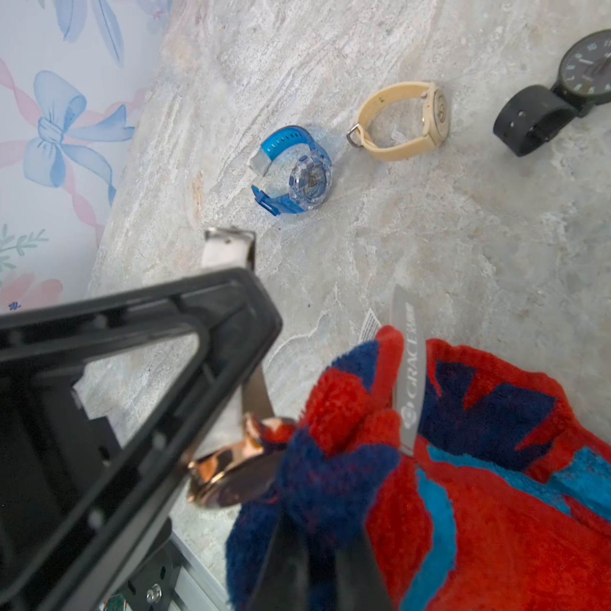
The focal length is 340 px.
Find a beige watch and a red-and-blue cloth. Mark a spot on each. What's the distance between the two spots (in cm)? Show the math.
Beige watch: pixel (401, 92), depth ≈ 25.6 cm
Red-and-blue cloth: pixel (602, 535), depth ≈ 12.3 cm
Offset across the image ≈ 23.1 cm
Depth offset = 25.6 − 12.3 = 13.3 cm
Straight-line distance = √(offset across the image² + depth offset²) = √(23.1² + 13.3²) = 26.7 cm
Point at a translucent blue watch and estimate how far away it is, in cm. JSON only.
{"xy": [309, 181], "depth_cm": 27.3}
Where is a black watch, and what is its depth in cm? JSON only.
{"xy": [602, 64], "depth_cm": 19.0}
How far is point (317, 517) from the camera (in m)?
0.07
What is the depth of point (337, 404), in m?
0.08
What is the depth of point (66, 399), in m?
0.09
